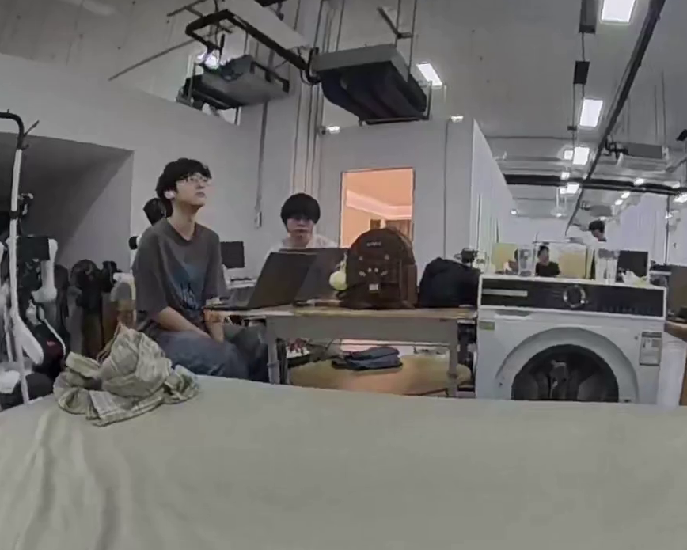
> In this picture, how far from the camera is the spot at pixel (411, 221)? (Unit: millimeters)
6472 millimeters
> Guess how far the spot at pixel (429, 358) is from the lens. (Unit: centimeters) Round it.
214 centimeters
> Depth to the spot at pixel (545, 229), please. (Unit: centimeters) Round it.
730 centimeters
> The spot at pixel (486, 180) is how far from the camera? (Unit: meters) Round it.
6.81 meters
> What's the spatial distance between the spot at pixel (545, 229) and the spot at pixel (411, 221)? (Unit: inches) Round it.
103 inches
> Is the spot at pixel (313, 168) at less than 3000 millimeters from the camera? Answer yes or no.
no
